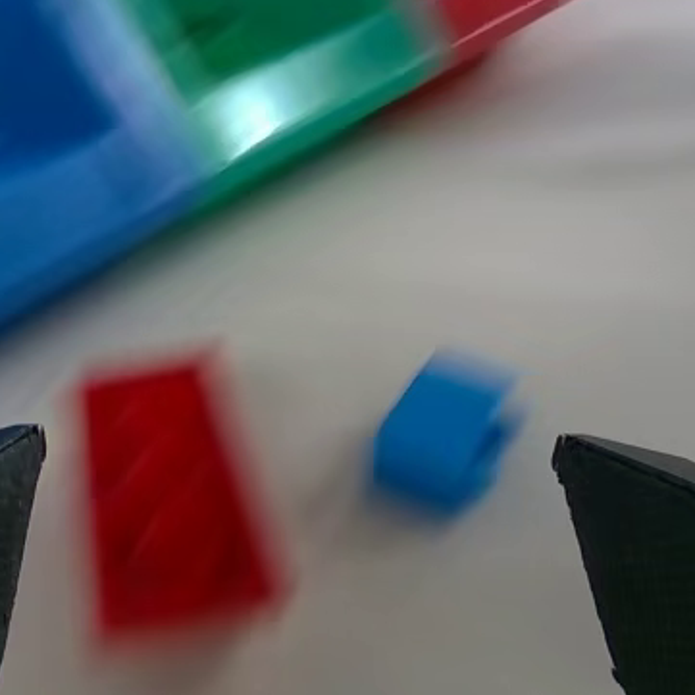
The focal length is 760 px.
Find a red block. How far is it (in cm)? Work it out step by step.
Pixel: (178, 497)
Edges: (86, 506), (254, 491)
Span in pixels = sqrt((254 - 86)^2 + (506 - 491)^2) = 169 px
Actual span: about 3.1 cm
Distance = focal length * actual span / span in pixels = 760 * 3.1 / 169 = 13.9 cm
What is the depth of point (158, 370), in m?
0.169
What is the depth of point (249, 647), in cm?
13.1
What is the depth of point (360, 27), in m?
0.252
